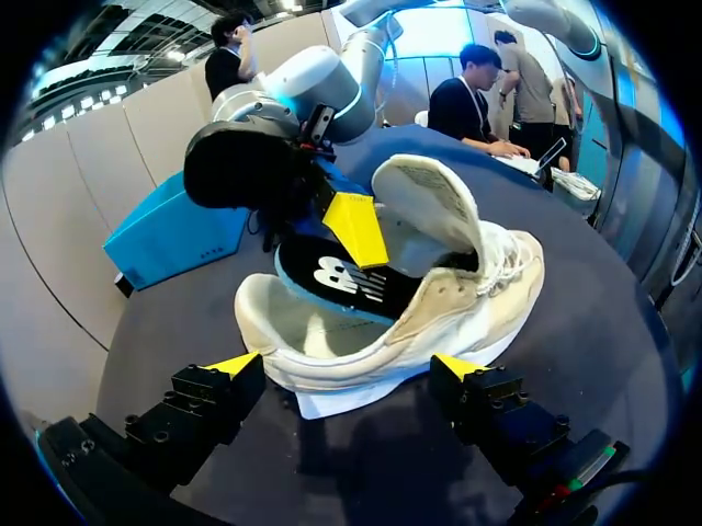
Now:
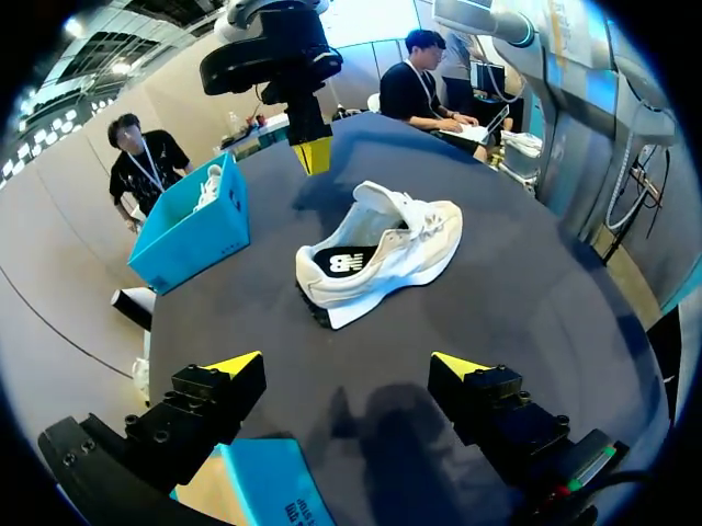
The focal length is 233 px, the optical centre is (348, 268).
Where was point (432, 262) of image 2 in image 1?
[497, 337]
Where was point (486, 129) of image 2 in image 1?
[538, 163]
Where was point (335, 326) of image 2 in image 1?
[307, 416]
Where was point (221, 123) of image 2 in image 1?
hidden
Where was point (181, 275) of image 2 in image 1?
[158, 273]
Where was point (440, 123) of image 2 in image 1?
[492, 148]
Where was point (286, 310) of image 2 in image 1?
hidden
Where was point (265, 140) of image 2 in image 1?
hidden
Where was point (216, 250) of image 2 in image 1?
[196, 252]
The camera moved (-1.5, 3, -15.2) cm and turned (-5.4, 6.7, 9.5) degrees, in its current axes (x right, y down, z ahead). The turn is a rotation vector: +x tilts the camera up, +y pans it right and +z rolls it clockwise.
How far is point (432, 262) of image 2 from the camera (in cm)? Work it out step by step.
Match in image 1: (497, 337)
Lens distortion: too large to triangulate
Estimated depth ≈ 32.3 cm
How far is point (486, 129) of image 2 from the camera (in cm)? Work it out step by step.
Match in image 1: (538, 163)
Lens distortion: too large to triangulate
Estimated depth ≈ 103.7 cm
